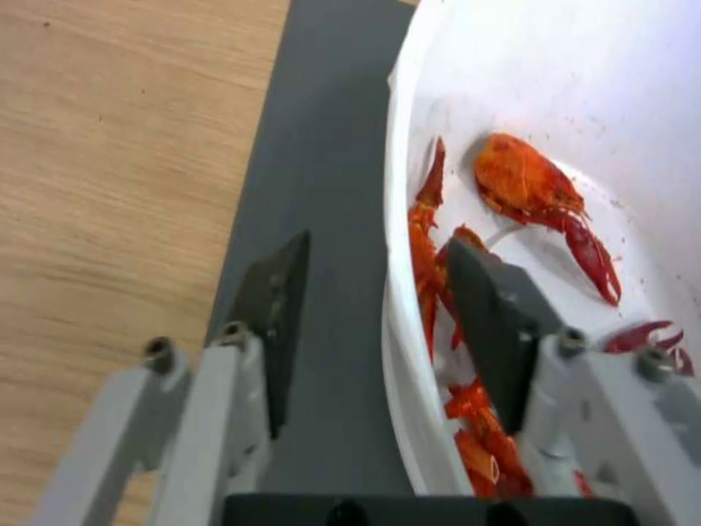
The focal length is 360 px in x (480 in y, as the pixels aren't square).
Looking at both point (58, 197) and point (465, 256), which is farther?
point (58, 197)

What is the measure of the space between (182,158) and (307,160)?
0.220 ft

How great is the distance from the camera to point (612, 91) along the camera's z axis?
0.591ft

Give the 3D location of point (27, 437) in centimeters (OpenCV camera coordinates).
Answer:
(-12.4, 5.0, 13.5)

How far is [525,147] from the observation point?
0.182 m

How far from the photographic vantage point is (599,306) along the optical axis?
0.185m

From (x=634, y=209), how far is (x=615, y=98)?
0.157 ft

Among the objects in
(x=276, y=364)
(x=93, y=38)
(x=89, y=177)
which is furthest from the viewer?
(x=93, y=38)

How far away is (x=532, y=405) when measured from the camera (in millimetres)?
85

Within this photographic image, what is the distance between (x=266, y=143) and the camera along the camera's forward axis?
0.655 ft

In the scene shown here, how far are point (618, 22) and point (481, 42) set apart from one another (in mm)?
70

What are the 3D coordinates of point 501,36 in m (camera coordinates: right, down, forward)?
(0.070, -0.079, 0.161)

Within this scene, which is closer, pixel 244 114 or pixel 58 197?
pixel 58 197

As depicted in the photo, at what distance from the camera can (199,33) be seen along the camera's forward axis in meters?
0.222

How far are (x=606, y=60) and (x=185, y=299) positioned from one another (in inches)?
8.77

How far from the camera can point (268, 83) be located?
0.711ft

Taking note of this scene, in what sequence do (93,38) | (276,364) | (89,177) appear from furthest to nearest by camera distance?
(93,38), (89,177), (276,364)

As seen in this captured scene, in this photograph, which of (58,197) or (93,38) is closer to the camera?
(58,197)

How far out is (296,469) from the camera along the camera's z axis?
0.478ft

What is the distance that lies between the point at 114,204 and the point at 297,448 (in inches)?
4.99

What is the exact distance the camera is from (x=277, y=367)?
0.293ft

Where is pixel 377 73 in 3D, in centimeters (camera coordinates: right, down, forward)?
(1.9, -9.4, 23.0)
